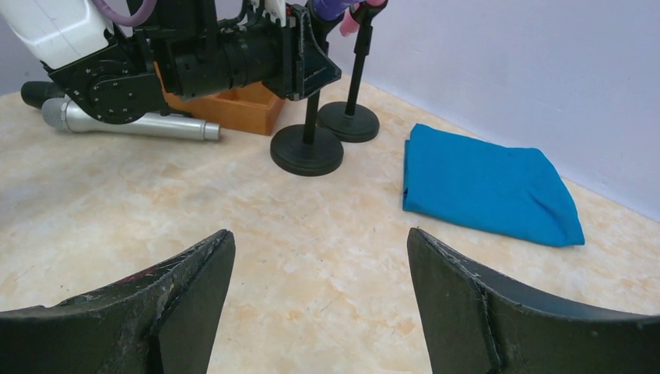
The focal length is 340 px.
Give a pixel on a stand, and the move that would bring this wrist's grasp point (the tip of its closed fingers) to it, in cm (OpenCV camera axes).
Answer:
[307,149], offset (-3.1, -8.0, 35.3)

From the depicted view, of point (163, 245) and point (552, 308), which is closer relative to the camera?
point (552, 308)

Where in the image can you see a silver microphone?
(140, 125)

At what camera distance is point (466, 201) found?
460 mm

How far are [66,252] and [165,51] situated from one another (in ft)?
0.761

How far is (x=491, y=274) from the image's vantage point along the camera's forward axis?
95 millimetres

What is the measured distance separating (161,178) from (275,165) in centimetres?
15.3

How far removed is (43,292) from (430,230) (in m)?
0.422

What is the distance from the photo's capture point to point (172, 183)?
43.7cm

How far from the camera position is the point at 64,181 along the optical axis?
41.4 cm

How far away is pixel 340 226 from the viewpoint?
42.5 cm

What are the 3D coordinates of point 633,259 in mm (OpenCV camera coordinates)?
(413, 96, 453)

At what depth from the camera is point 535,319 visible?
2.36 inches

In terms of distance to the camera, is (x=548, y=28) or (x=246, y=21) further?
(x=548, y=28)

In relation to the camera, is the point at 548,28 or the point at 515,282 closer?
the point at 515,282

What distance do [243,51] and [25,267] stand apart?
302 millimetres

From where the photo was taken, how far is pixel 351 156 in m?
0.535

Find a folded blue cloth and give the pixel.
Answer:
(490,187)

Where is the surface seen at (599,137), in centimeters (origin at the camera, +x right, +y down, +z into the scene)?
(44.6, -8.6, 55.0)

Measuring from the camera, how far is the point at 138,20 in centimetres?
26.9
